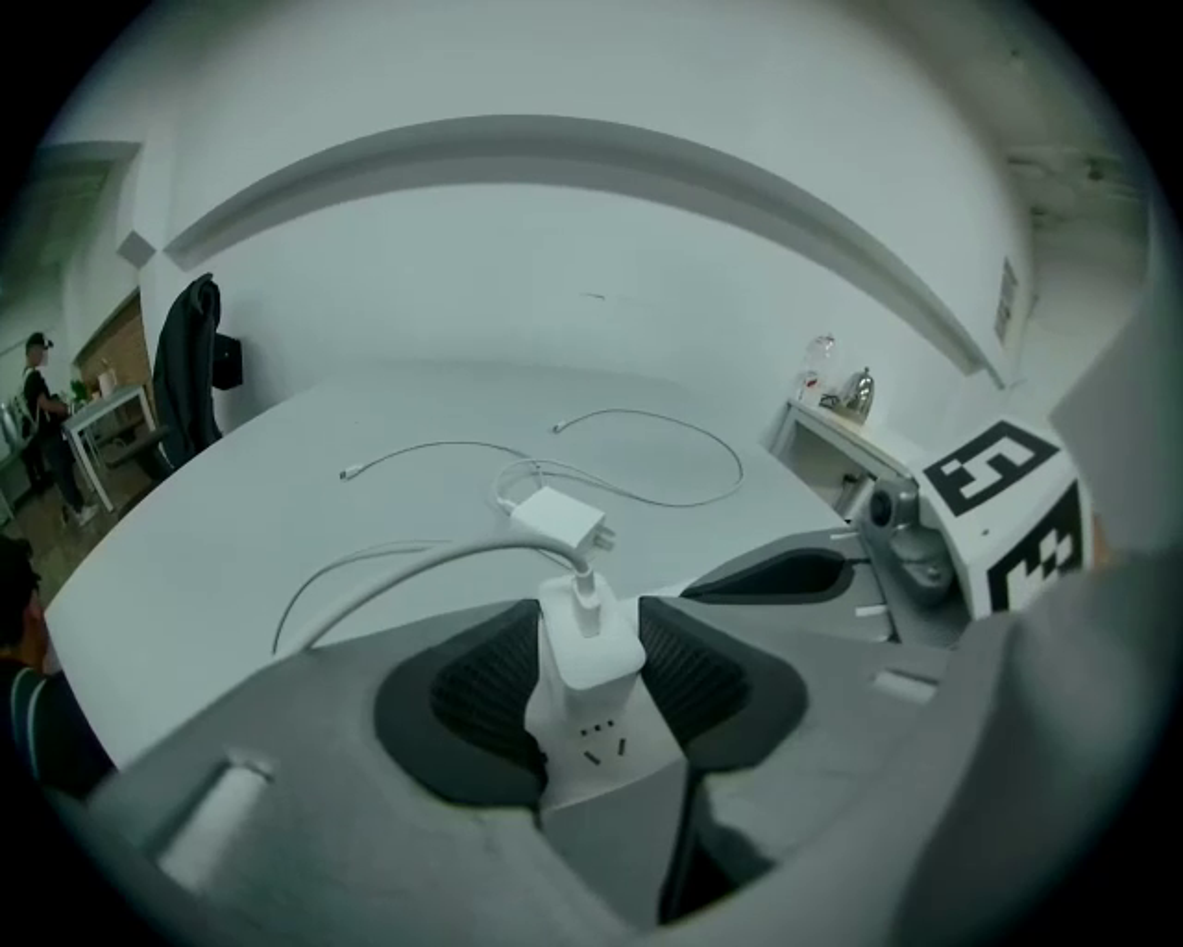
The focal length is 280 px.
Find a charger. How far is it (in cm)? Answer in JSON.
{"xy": [551, 515], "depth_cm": 22.6}
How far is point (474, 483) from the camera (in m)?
0.296
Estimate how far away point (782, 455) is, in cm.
111.4
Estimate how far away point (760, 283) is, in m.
0.809
